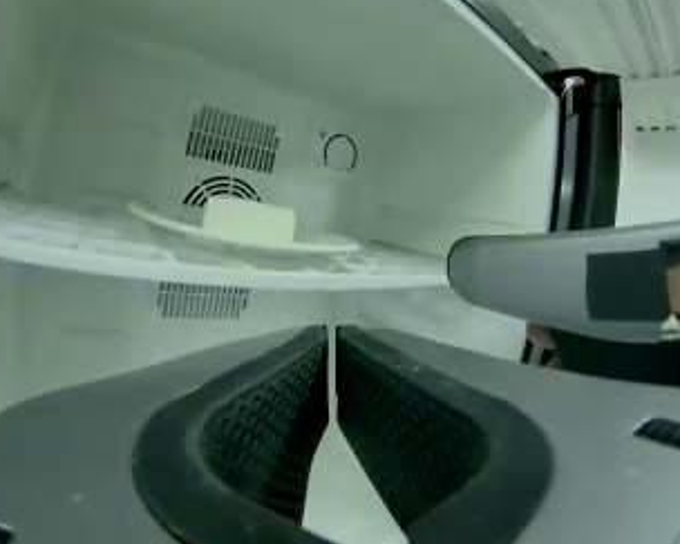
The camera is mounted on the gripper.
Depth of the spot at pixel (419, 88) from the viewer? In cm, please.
roughly 26.9 cm
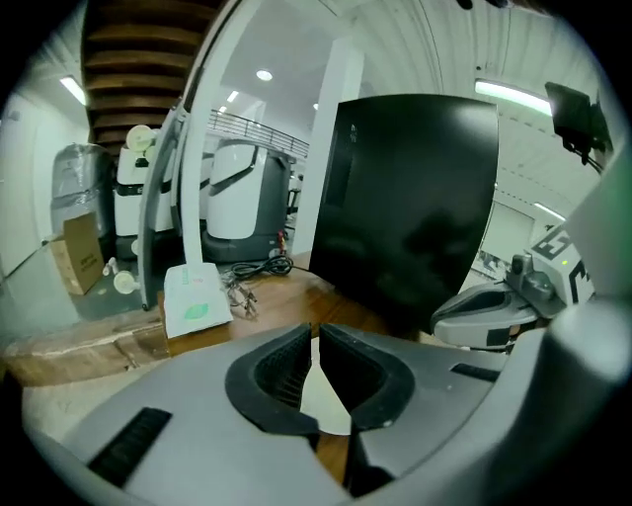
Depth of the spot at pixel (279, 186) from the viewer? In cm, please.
roughly 132.4 cm
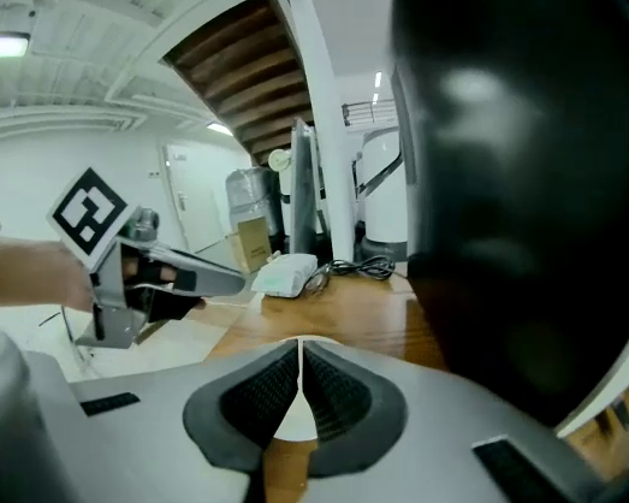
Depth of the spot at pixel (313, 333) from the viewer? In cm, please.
roughly 29.5 cm
